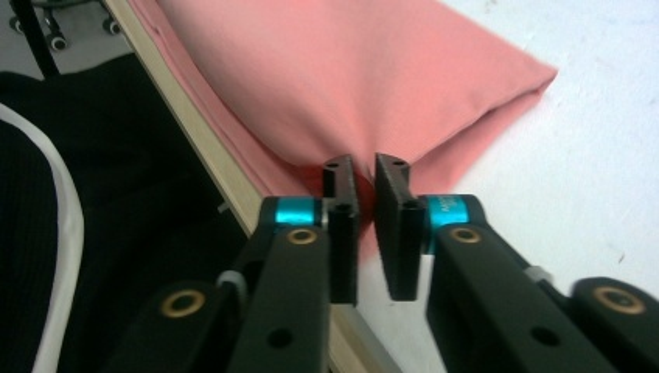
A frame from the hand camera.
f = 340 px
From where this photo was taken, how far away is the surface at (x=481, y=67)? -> The camera is separated from the surface at (x=481, y=67) by 20.4 centimeters.
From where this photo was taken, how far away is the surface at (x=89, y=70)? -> The camera is separated from the surface at (x=89, y=70) by 35.6 centimeters.
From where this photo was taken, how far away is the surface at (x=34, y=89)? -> The camera is separated from the surface at (x=34, y=89) by 31.3 centimeters.
